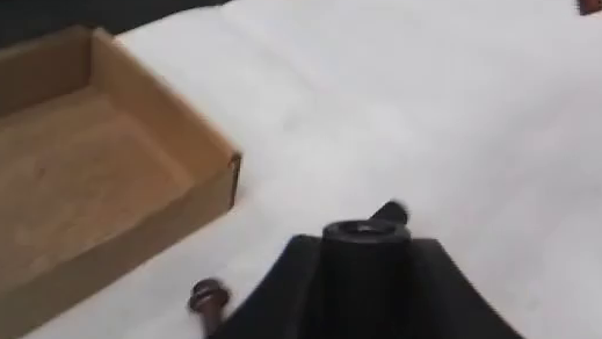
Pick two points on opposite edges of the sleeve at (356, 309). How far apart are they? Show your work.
Actual size ≈ 1.6 cm
Endpoints: (321, 309), (408, 309)
Size in the image = 408 - 321 = 87 px
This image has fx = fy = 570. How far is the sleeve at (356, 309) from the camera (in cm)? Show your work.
Distance from the camera = focal length · actual size / size in the image = 570 · 1.6 / 87 = 10.5 cm
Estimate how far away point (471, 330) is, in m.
0.08
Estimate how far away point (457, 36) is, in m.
0.55
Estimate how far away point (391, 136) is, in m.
0.42
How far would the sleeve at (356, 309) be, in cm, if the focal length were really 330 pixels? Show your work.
Distance from the camera = focal length · actual size / size in the image = 330 · 1.6 / 87 = 6.1 cm
